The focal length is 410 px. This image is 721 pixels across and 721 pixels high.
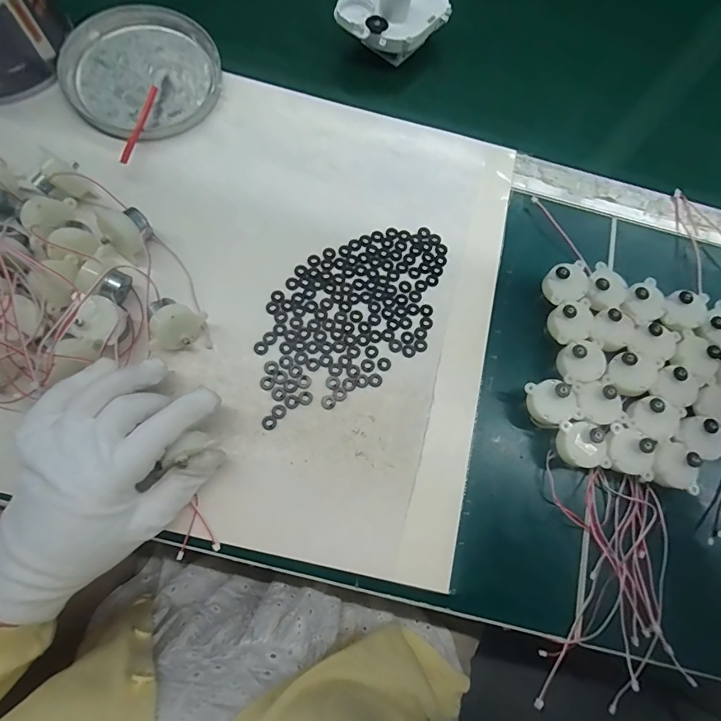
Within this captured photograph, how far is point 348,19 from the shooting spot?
0.368m

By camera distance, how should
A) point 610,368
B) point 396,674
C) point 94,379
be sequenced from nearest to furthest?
point 94,379, point 610,368, point 396,674

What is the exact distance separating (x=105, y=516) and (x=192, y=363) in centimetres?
11.6

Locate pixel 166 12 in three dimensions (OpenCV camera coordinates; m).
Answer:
(-0.174, -0.312, 0.375)

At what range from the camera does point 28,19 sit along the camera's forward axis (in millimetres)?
323

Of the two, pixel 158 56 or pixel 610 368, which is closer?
pixel 610 368

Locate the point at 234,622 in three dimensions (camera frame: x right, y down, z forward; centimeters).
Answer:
(-10.0, 20.8, 31.6)

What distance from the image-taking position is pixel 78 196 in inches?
12.84

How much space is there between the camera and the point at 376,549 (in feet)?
0.913

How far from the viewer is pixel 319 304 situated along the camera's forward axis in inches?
12.80

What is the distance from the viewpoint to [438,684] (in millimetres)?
395

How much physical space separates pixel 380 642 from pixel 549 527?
17.5cm

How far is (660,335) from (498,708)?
71.0 cm

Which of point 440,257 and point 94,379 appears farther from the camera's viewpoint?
point 440,257

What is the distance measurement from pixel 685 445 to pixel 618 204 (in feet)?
0.726

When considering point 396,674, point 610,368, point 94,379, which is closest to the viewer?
point 94,379

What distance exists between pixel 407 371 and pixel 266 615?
0.220 metres

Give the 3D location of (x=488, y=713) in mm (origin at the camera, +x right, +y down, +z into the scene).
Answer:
(217, 605, 673)

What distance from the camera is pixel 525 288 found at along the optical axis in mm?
347

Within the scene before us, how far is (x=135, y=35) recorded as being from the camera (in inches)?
14.95

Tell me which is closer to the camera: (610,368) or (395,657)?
(610,368)

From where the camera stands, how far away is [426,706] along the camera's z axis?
367 mm

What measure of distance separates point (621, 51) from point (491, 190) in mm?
671
